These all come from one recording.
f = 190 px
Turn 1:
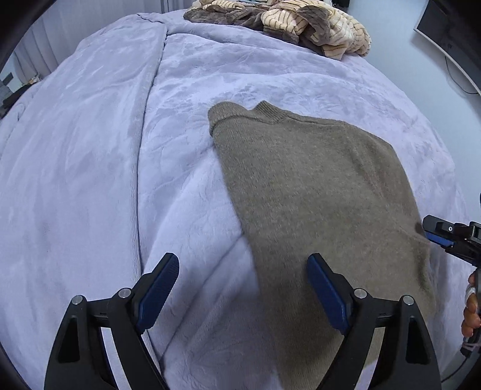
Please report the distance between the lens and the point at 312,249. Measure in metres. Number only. 0.142
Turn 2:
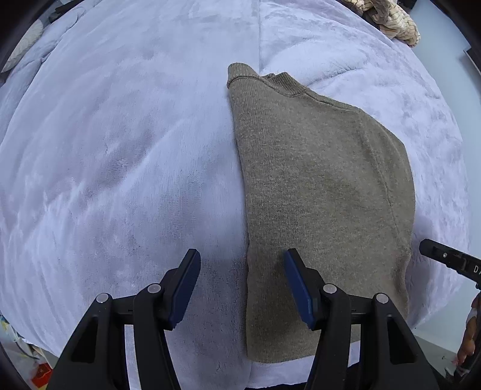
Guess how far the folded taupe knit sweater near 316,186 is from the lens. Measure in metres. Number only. 0.143
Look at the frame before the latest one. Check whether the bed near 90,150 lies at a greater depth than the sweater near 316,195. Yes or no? Yes
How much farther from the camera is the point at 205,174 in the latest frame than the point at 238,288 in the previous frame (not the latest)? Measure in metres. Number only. 0.024
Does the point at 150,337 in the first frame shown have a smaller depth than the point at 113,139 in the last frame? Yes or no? Yes
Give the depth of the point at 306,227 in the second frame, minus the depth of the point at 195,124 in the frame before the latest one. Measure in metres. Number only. -0.069
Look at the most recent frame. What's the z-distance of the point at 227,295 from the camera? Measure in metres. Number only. 0.157
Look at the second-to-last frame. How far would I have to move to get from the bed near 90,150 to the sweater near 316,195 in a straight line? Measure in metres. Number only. 0.286
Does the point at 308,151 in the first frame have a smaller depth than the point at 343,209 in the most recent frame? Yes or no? No
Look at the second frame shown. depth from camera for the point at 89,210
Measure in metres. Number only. 0.147
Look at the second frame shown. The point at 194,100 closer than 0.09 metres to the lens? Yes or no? No
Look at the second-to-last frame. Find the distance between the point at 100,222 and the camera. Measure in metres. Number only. 0.156
